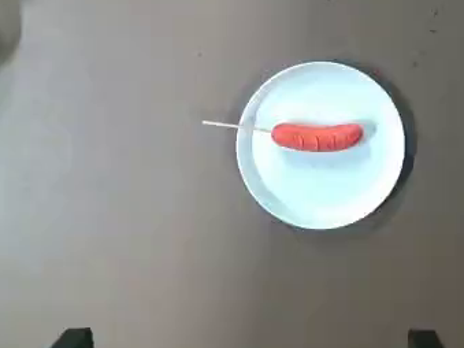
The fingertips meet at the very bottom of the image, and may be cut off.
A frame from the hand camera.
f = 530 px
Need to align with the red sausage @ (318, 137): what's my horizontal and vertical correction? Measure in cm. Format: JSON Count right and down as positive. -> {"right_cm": 4.4, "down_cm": -1.8}
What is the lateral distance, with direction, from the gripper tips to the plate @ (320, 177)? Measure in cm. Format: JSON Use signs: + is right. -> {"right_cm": 4.9}
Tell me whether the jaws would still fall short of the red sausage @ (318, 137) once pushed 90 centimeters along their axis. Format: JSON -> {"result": false}
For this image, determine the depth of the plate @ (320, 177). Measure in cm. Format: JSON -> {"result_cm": 59.9}
